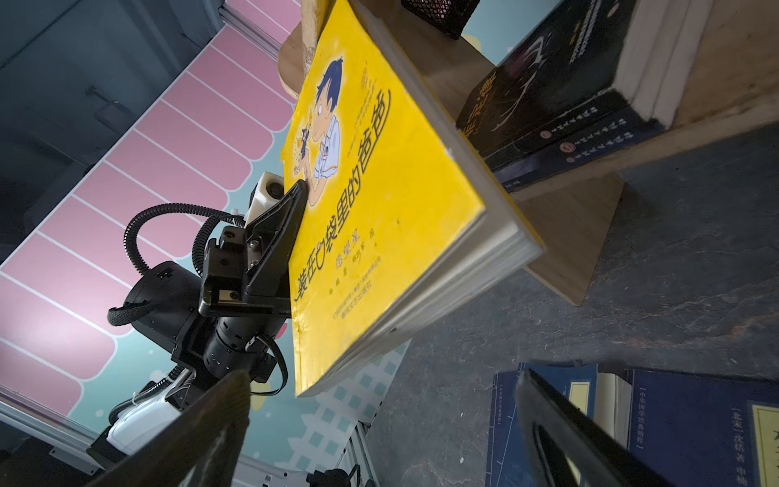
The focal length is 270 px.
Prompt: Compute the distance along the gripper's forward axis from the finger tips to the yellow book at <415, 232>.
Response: Roughly 2.0 centimetres

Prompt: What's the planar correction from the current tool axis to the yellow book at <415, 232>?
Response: Right 1.2 centimetres / up 4.7 centimetres

